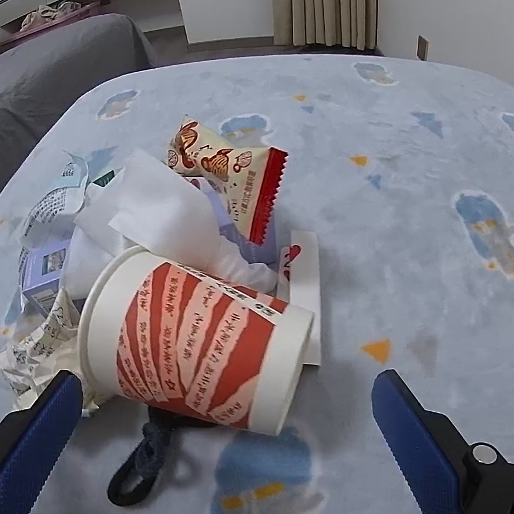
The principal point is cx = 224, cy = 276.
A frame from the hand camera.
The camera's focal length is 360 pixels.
Input: The camera defines the axes x right, y up, z backward. What's the position of the red snack wrapper relative to it in millimeters?
Output: (2, 53, -165)
Input: Hey, could you tell me where the white tissue sits relative to the gripper camera? Give me x, y, z in millimeters, with the axes defined as x right, y up, z backward.
Output: (-32, 32, -159)
Input: Taking the camera as the origin, where is the red heart? Express it as x, y, z in millimeters along x right, y up, z backward.
Output: (43, 0, -198)
Input: With axes x right, y up, z backward, give the vector in millimeters that goes from the camera to the red-and-white paper cup.
Output: (-8, -20, -124)
